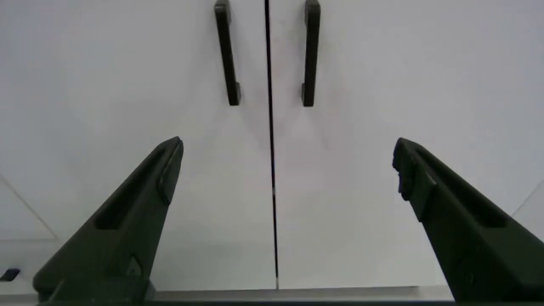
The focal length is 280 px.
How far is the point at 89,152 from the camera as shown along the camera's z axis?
37.5 cm

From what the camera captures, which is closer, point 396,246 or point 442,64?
point 442,64

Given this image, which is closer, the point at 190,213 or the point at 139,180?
the point at 139,180

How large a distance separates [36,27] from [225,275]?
1.633 feet

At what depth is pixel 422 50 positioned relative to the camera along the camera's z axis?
263 mm

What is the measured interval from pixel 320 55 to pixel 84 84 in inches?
10.21

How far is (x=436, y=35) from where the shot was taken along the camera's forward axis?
0.254 m

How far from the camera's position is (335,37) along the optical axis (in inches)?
10.22

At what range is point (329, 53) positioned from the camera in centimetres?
26.8

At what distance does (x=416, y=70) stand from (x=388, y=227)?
0.823 ft

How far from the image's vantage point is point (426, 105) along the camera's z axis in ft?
0.976

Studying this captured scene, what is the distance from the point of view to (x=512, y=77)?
0.273 m

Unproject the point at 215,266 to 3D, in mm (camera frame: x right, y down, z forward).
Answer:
(-108, 224, 546)

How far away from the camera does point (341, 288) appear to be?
0.557 metres

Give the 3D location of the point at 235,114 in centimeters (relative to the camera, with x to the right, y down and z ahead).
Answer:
(-4.1, -4.5, 31.9)

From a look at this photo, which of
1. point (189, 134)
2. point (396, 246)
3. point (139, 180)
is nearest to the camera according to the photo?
point (139, 180)

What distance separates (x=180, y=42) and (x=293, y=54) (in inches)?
4.42

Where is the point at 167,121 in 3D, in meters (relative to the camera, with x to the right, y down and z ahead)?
(-0.123, -0.039, 0.333)

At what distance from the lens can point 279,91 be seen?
0.296 metres

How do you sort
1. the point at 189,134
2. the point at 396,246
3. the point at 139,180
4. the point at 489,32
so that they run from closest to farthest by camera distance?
the point at 139,180, the point at 489,32, the point at 189,134, the point at 396,246

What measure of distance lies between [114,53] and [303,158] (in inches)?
9.44

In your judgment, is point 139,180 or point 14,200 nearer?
point 139,180

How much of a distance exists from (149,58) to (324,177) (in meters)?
0.251
